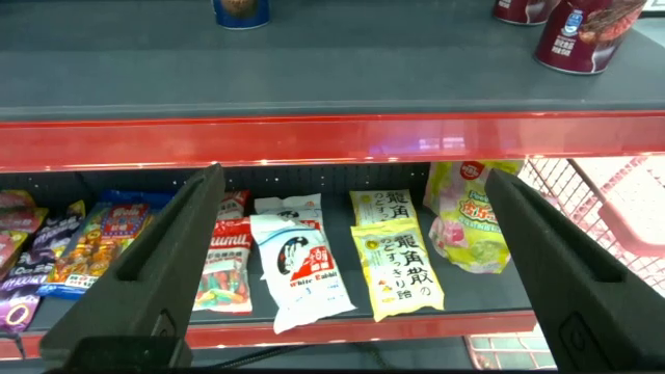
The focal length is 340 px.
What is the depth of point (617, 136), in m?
0.287
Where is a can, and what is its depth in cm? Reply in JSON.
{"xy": [589, 24], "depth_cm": 29.6}
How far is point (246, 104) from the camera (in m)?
0.272
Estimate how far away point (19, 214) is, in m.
0.702
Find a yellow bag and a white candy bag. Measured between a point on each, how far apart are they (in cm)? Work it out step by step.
Yellow bag: pixel (400, 275), depth ≈ 59.7 cm
White candy bag: pixel (301, 270), depth ≈ 57.5 cm
Difference across the image ≈ 17.0 cm
Depth difference = 59.7 − 57.5 = 2.2 cm
Distance = √(difference across the image² + depth difference²) = √(17.0² + 2.2²) = 17.1 cm
